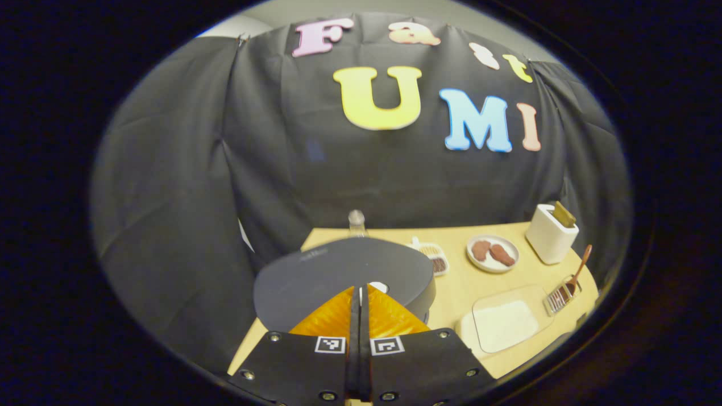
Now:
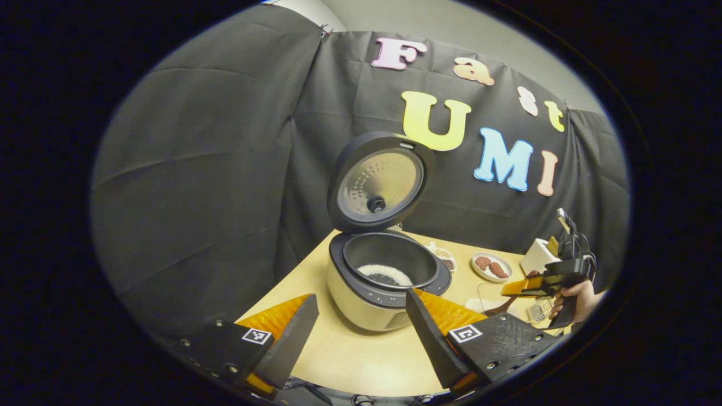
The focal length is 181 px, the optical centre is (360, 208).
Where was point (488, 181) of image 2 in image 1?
[465, 149]
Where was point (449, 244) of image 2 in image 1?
[437, 233]
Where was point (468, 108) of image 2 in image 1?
[417, 73]
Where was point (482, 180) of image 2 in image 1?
[457, 150]
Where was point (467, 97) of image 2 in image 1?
[413, 61]
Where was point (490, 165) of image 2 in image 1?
[462, 130]
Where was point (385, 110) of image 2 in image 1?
[318, 100]
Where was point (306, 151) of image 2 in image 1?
[247, 170]
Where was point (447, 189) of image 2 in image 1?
[418, 172]
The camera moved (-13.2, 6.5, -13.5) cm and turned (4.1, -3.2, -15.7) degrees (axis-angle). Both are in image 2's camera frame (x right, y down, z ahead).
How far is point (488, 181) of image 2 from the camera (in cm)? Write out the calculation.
Same point in image 1: (465, 149)
Lens distortion: too large to triangulate
Depth ~ 79.9 cm
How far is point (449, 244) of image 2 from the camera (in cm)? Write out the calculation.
Same point in image 1: (437, 233)
Lens distortion: too large to triangulate
Depth ~ 85.0 cm
